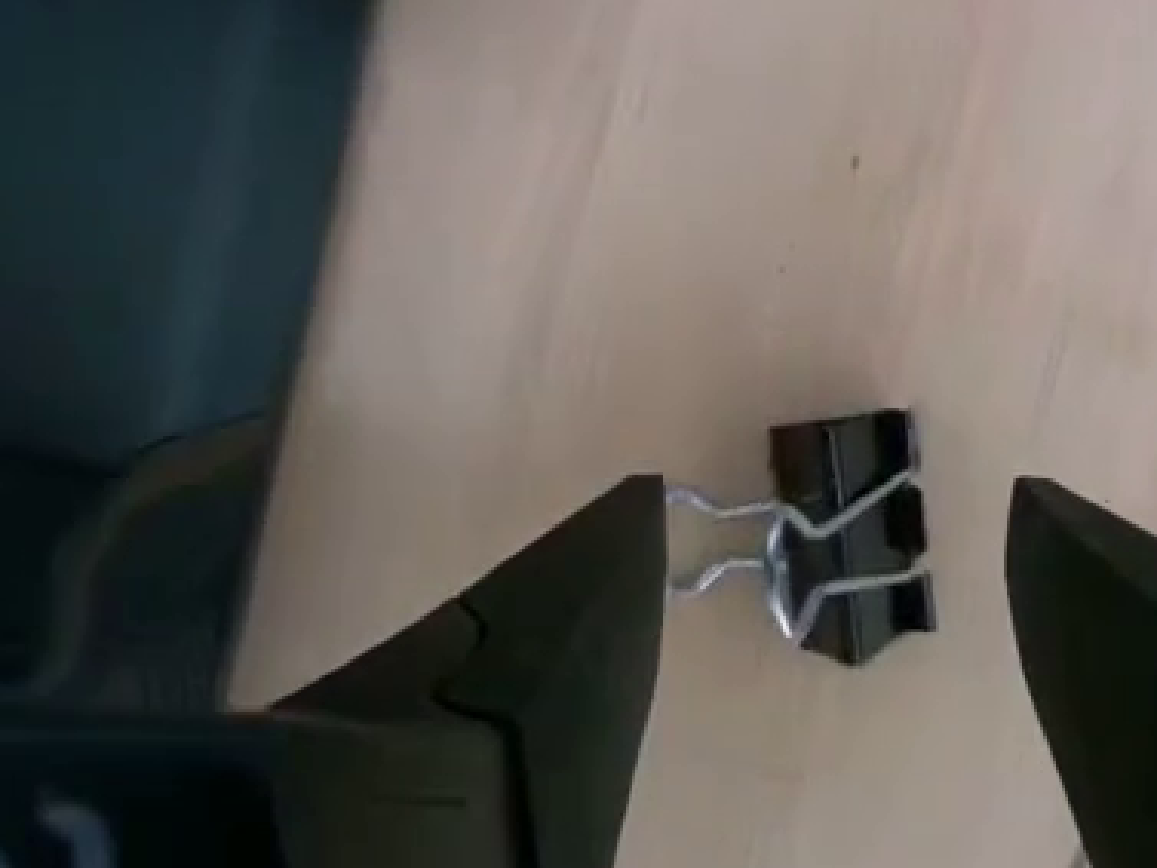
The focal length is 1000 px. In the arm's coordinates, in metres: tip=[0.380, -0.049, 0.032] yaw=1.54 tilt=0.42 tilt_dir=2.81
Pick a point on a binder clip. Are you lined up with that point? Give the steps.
Binder clip: at (839, 562)
Spot straight below the gripper: (759, 497)
Offset right in the picture ≈ 0.010 m
Offset up in the picture ≈ -0.009 m
Picture right, in the arm's axes = (cos(yaw), sin(yaw)) = (cos(1.54), sin(1.54)) = (0.031, 1.000)
Picture up, in the arm's axes = (-sin(yaw), cos(yaw)) = (-1.000, 0.031)
Move = offset right × picture right + offset up × picture up = 0.010 × (0.031, 1.000) + (-0.009) × (-1.000, 0.031) = (0.009, 0.010) m
Goal = tip + move = (0.380, -0.049) + (0.009, 0.010) = (0.389, -0.039) m
Length of the move = √(0.009² + 0.010²) = 0.013 m
Lined up (within 0.02 m)? 0.013 < 0.02, so yes
